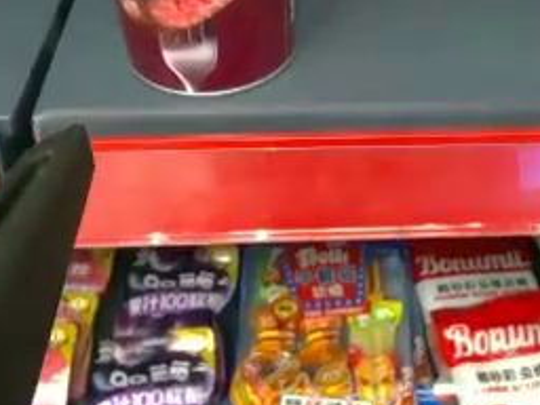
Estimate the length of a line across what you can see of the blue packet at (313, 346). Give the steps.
Physical size ≈ 15.3 cm
Edges: (239, 346), (414, 346)
Size in the image = 414 − 239 = 175 px
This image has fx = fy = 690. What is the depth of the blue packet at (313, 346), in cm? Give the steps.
Distance from the camera = focal length × physical size / size in the image = 690 × 15.3 / 175 = 60.3 cm
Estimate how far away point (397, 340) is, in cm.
60.9
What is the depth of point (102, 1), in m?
0.297
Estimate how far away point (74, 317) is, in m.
0.625
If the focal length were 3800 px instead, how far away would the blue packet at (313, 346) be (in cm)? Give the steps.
Distance from the camera = focal length × physical size / size in the image = 3800 × 15.3 / 175 = 332.2 cm
